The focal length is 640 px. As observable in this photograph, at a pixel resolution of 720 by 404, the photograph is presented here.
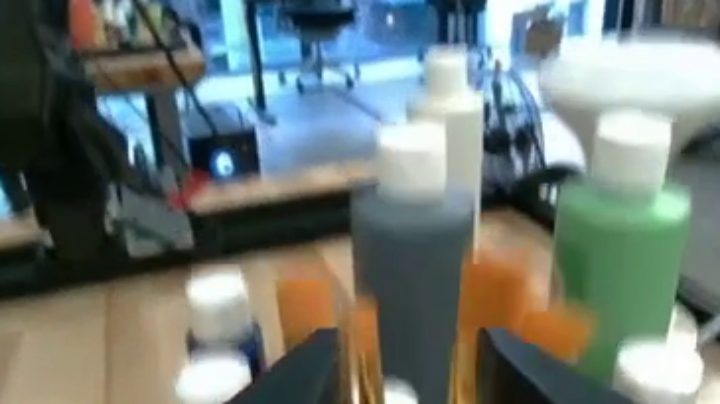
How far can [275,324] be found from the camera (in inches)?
16.67

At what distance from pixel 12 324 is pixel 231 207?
7.77 inches

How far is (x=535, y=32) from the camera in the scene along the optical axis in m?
4.853

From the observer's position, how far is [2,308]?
458 millimetres

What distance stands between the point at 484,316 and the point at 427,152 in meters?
0.128

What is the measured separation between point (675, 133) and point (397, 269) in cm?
14.5

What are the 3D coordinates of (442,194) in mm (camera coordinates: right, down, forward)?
(32, -3, 249)

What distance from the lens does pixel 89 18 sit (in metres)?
1.609

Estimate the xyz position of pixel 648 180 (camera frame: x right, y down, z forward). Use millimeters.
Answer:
(106, -8, 236)

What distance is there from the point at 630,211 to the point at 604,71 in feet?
0.317

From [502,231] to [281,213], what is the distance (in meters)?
0.190

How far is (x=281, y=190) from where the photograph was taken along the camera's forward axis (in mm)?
652

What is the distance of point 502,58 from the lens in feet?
15.988

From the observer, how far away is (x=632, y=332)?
0.247 metres

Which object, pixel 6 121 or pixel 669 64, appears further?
pixel 6 121

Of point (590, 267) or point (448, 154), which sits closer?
point (590, 267)

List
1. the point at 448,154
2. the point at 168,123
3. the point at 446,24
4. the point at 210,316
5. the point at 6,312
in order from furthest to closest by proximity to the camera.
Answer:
the point at 446,24 → the point at 168,123 → the point at 6,312 → the point at 448,154 → the point at 210,316

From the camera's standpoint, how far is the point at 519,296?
0.396 feet

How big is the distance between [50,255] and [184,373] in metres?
0.325

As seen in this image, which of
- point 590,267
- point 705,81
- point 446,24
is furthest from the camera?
point 446,24

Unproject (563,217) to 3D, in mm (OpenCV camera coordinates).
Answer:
(80, 6, 252)

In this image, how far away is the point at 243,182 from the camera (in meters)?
0.675
